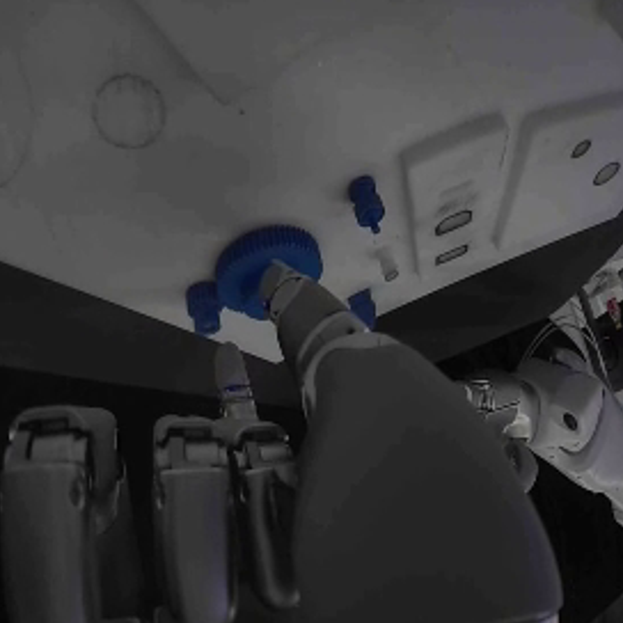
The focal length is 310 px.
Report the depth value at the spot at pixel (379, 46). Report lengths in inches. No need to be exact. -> 3 in.
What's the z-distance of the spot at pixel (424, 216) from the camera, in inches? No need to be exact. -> Somewhere near 6 in.
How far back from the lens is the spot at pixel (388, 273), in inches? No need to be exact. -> I'd say 8 in.
